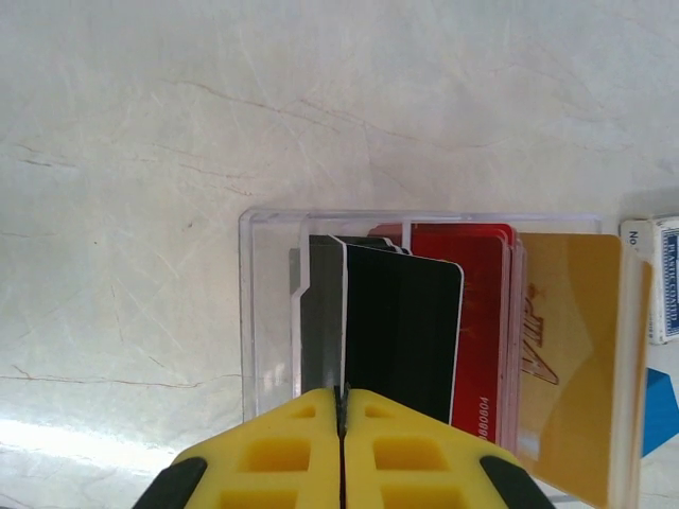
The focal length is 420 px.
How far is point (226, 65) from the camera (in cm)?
16.5
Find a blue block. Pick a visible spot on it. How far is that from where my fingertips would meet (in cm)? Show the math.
Where the fingertips would meet: pixel (341, 413), depth: about 9.3 cm
Blue block: pixel (661, 419), depth: about 20.0 cm
Ahead = object depth - fingertip depth = 20.0 - 9.3 = 10.7 cm
Right of the fingertips: about 15.7 cm
Down from the fingertips: about 4.4 cm
Straight-line distance = sqrt(ahead^2 + right^2 + down^2) = sqrt(10.7^2 + 15.7^2 + 4.4^2) = 19.5 cm
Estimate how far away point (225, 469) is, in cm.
6.1
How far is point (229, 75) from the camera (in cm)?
16.6
